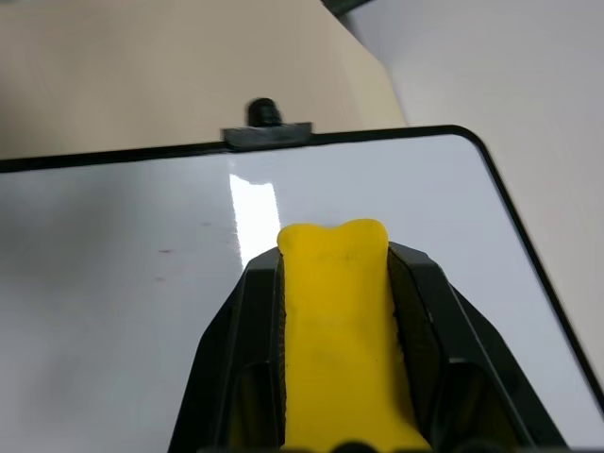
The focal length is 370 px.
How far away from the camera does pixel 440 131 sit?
13.5 centimetres

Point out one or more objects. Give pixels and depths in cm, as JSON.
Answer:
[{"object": "yellow eraser", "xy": [335, 312], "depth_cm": 8.7}]

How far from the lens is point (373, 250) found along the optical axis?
9.7 centimetres

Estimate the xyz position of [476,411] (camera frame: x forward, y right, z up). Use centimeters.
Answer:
(6.2, 3.0, -3.1)

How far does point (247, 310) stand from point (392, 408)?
36 millimetres

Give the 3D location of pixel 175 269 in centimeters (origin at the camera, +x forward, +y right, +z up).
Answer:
(10.4, -3.4, -1.2)

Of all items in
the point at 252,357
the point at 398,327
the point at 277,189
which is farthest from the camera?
the point at 277,189

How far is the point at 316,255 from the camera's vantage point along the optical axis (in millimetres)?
97

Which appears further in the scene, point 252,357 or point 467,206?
point 467,206

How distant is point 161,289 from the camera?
4.00 inches

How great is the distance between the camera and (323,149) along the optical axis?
0.126 m

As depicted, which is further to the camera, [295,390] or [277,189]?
[277,189]

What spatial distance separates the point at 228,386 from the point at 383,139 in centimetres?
10.0

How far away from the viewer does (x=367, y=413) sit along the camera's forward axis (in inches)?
2.93

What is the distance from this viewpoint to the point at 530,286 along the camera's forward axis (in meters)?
0.117

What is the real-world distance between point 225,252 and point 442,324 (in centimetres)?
6.4

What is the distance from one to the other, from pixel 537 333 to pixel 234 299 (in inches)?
3.69

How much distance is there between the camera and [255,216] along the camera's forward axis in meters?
0.114
